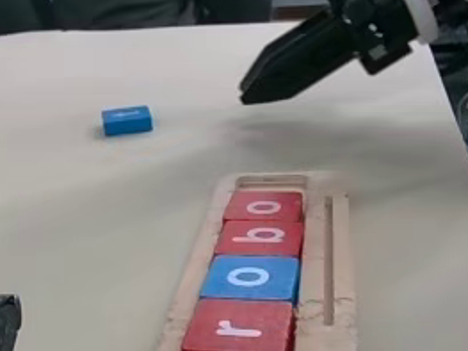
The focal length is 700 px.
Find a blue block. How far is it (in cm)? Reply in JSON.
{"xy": [235, 277], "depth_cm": 23.9}
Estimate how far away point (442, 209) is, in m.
0.30
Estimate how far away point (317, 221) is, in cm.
28.4
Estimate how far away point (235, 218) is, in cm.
28.5
